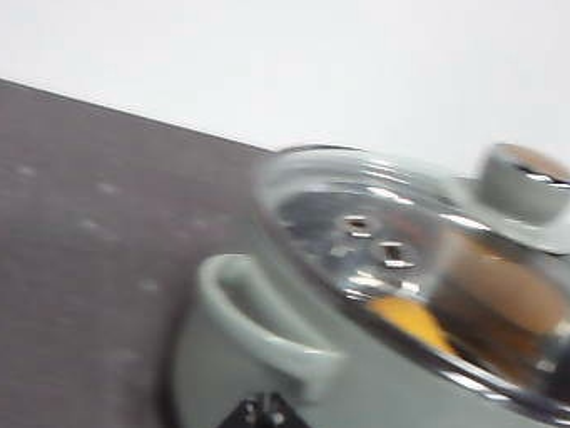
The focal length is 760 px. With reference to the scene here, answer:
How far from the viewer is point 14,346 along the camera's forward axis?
0.401 meters

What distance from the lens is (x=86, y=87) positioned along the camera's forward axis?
0.768 meters

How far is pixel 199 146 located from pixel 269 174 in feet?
1.382

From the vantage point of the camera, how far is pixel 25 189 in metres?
0.559

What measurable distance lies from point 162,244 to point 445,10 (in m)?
0.447

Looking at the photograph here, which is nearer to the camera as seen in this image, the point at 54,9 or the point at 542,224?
the point at 542,224

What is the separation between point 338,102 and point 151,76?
0.691 feet

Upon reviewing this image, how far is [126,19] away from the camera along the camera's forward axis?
74.7 cm

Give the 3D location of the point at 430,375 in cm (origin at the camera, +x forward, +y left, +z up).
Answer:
(27.0, -5.2, -5.8)

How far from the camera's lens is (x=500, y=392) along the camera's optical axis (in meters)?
0.267

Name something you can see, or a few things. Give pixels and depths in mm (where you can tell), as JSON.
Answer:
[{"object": "yellow-orange corn", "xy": [405, 320]}, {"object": "steamer", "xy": [418, 398], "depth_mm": 273}]

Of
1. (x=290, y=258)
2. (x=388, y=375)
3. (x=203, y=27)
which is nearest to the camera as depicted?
(x=388, y=375)

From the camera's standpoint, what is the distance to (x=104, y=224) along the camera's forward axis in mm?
555

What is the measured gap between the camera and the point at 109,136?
27.86 inches

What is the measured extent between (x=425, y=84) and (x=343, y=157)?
0.465 metres

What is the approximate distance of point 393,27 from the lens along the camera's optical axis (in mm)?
828

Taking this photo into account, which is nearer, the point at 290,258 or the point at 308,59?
the point at 290,258

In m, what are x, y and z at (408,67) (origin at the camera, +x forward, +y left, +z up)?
(0.858, -0.136, 0.161)
